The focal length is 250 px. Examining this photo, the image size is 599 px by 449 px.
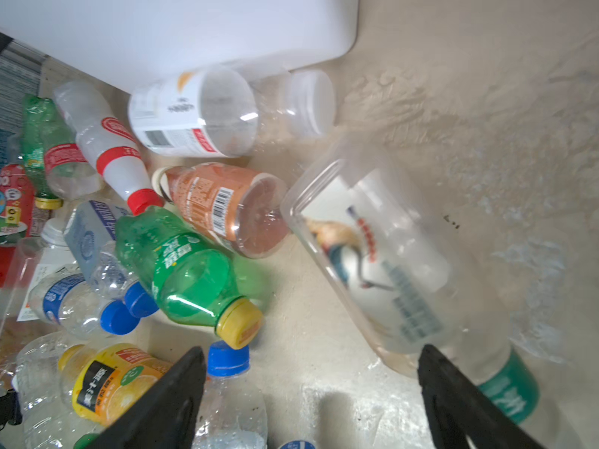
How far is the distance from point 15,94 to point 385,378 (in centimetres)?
88.3

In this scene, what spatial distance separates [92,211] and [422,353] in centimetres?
33.0

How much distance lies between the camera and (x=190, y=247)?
202 millimetres

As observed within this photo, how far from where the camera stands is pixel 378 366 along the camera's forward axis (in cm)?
16.8

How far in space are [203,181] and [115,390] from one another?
0.599ft

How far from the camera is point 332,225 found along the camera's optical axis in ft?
0.412

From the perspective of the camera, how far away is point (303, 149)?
213 mm

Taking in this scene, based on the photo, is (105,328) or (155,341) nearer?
(105,328)

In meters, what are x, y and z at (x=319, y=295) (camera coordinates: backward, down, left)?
(-0.194, 0.050, -0.016)

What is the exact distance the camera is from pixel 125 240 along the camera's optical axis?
22.7cm

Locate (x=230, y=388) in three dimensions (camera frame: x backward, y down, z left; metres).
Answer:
(-0.185, 0.110, 0.049)

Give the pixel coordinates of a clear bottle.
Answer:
[383,263]

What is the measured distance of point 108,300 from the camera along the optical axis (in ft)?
0.888

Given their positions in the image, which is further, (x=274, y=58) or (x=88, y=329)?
(x=88, y=329)

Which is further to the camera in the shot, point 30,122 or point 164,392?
point 30,122

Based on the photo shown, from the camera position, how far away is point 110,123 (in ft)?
1.025

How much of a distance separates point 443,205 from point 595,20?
120mm

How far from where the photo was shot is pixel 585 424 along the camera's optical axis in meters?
0.118
